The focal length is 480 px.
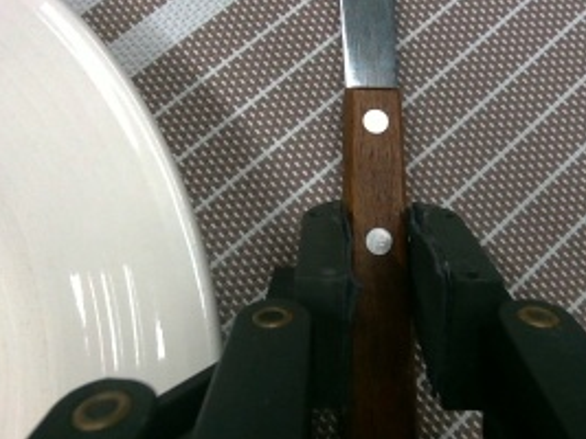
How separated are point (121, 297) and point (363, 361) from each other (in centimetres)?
4.3

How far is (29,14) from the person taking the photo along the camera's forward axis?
8.9 centimetres

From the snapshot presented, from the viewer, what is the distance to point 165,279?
7.8cm

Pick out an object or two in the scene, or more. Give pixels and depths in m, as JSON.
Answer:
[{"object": "knife", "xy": [376, 172], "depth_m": 0.094}, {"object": "white plate", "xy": [3, 224], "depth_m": 0.095}]

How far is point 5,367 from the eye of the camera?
0.327 feet

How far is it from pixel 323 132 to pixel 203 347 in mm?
64

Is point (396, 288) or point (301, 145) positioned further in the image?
point (301, 145)

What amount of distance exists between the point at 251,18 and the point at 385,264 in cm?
7.6

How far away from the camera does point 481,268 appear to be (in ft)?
0.232

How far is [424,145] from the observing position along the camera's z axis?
0.116 metres

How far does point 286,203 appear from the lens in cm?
11.5

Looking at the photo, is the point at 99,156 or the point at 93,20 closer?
the point at 99,156

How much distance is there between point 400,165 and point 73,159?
60mm

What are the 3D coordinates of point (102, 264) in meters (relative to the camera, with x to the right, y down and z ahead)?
(-0.031, 0.007, 0.082)

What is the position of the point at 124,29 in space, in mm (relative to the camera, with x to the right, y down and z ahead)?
(-43, -49, 126)

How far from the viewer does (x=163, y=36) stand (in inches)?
4.92

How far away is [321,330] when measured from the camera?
0.237 ft
